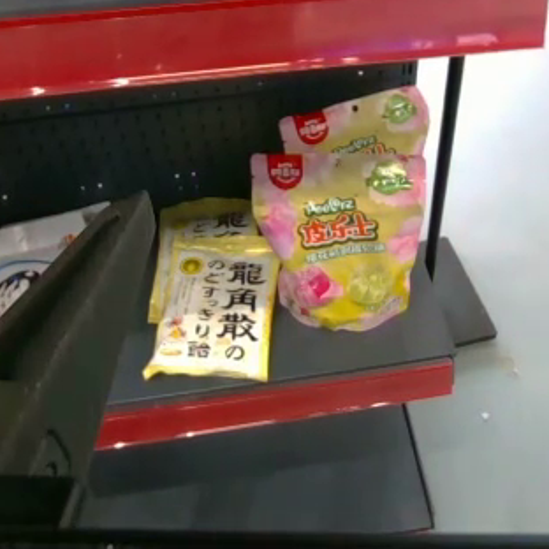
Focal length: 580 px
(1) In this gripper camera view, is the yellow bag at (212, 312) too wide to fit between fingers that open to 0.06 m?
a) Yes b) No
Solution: a
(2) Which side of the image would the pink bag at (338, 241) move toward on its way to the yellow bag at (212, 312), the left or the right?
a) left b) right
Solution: a
